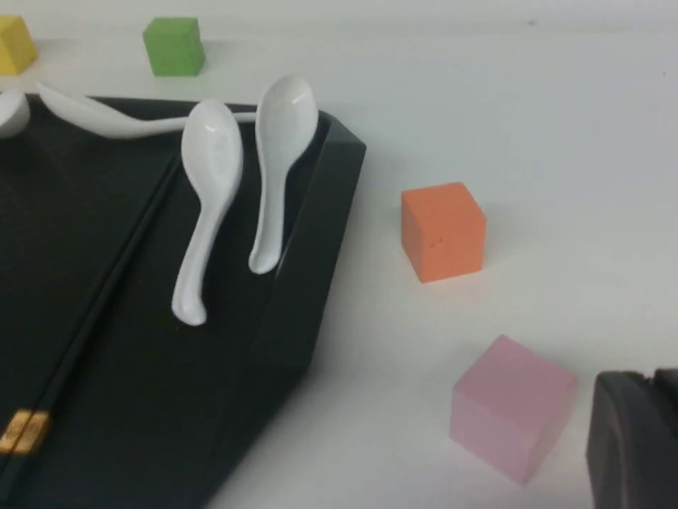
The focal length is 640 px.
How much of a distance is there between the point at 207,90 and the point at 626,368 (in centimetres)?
37.3

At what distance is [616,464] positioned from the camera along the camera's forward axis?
84 mm

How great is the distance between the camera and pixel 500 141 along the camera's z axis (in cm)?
43.0

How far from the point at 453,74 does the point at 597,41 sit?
13.7cm

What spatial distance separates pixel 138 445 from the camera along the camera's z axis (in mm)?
268

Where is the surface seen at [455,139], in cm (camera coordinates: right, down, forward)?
(8.0, -7.9, 43.6)

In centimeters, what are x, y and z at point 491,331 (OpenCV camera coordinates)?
(7.3, 3.7, 30.3)

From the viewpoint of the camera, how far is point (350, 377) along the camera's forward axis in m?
0.289

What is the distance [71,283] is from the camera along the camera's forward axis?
13.59 inches

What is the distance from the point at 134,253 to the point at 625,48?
42.3 cm

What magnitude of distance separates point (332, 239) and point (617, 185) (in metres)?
0.193

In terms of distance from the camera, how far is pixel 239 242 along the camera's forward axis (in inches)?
14.17

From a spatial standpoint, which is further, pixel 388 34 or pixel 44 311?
pixel 388 34

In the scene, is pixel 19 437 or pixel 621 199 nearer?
pixel 19 437

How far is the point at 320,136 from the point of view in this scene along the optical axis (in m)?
0.405

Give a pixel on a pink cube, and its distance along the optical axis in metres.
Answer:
(513, 407), 0.230 metres

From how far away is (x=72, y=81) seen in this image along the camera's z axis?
0.537 meters

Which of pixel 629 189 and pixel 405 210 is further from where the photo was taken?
pixel 629 189
